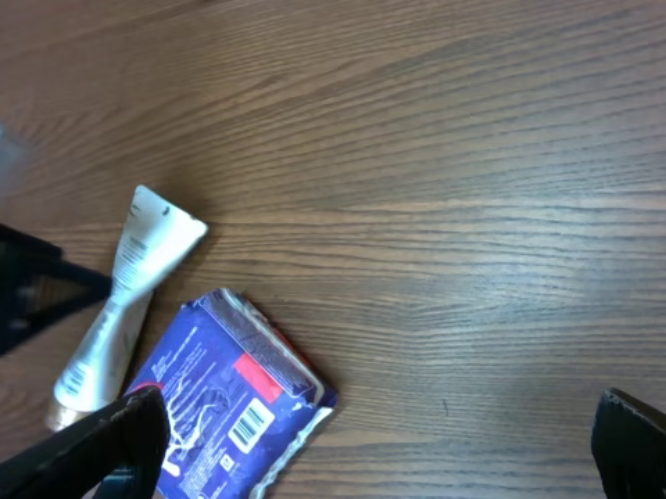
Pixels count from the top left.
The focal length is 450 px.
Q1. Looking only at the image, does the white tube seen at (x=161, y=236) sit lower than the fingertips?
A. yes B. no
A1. B

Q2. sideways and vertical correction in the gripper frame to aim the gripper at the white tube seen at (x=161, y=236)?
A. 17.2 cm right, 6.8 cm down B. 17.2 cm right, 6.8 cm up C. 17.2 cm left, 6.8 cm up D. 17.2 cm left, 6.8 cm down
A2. D

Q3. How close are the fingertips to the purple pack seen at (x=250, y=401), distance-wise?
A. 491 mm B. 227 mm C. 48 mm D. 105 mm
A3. B

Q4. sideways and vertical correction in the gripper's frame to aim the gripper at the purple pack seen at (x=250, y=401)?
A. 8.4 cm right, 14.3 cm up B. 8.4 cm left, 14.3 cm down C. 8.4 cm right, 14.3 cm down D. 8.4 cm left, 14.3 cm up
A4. B

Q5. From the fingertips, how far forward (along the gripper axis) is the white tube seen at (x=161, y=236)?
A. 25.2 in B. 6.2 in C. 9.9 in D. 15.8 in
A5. C

